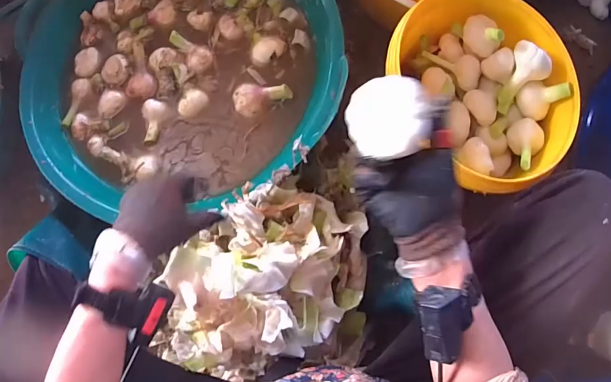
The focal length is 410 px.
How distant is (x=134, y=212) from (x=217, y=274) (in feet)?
0.499

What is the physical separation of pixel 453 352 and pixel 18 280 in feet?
1.749

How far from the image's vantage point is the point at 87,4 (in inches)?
24.67

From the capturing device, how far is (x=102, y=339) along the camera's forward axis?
0.314 m

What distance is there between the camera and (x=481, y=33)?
0.489 meters

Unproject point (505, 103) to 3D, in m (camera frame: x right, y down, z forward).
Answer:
(0.290, -0.122, 0.517)

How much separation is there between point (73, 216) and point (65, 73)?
0.894 feet

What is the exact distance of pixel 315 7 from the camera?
23.41 inches

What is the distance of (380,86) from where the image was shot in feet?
0.961

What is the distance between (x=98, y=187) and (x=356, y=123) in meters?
0.466

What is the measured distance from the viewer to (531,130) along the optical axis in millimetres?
491

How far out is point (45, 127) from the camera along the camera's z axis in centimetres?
59.6

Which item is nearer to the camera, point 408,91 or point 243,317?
point 408,91

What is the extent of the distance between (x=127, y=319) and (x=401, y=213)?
10.76 inches

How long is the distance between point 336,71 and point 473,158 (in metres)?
0.228

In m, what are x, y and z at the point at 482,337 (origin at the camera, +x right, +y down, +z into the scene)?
(0.169, 0.128, 0.330)

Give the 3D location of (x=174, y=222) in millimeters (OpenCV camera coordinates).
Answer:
(-129, 31, 383)

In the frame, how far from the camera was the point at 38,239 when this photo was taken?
0.516 metres

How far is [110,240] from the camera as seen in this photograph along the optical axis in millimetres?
344
